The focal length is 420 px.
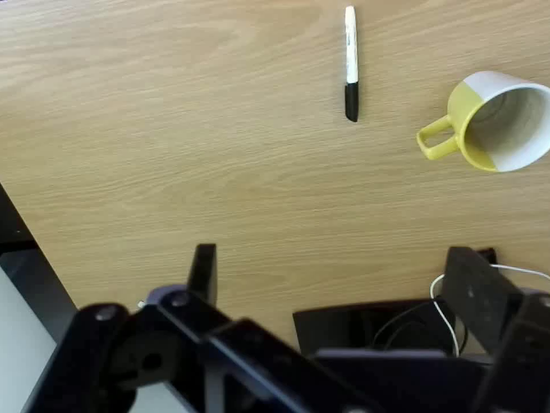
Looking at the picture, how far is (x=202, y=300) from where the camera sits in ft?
0.375

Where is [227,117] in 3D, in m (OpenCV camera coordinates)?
(-0.064, -0.121, 0.568)

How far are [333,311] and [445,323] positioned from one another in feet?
0.661

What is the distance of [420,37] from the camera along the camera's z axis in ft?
1.654

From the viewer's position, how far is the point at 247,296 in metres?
0.762

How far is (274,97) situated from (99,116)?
0.796 ft

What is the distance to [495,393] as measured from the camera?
76 mm

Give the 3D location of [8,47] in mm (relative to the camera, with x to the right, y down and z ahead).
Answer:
(-338, -202, 520)

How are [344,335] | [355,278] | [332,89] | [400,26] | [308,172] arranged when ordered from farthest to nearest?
1. [344,335]
2. [355,278]
3. [308,172]
4. [332,89]
5. [400,26]

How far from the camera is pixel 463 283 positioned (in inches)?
5.87

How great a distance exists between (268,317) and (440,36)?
21.27 inches

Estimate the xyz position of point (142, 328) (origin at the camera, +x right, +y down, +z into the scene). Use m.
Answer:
(-0.035, 0.032, 0.109)

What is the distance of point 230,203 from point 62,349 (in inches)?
21.90

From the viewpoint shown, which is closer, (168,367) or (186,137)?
(168,367)

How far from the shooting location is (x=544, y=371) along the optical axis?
0.085 m

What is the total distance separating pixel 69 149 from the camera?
0.602 meters

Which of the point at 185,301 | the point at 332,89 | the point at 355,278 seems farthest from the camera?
the point at 355,278

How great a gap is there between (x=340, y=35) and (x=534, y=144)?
249 mm

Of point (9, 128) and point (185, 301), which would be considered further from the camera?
point (9, 128)

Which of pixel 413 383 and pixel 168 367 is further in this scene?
pixel 168 367

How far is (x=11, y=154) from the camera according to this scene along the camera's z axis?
23.96 inches

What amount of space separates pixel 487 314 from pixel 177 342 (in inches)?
3.76

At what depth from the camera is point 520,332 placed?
97 mm
